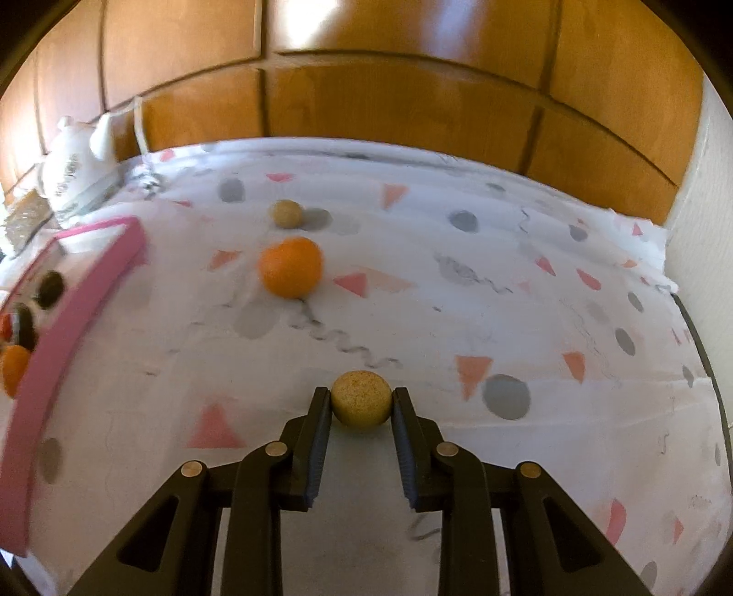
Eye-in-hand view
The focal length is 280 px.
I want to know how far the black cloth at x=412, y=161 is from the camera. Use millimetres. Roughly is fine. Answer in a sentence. The camera can't see the black cloth from here.
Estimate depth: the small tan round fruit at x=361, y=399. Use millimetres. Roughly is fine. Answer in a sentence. The camera depth at the small tan round fruit at x=361, y=399 is 107 millimeters.
